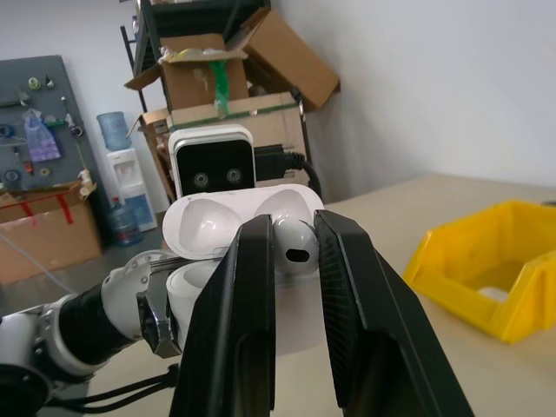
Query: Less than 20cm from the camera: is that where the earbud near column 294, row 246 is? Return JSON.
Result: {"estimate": true}
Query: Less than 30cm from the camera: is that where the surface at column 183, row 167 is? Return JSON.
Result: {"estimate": true}
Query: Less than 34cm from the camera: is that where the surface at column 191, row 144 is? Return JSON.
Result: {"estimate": true}
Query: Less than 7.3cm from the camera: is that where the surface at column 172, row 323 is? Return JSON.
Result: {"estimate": false}
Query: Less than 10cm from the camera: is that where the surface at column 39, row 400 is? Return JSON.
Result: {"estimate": false}
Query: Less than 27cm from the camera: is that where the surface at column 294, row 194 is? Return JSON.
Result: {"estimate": true}
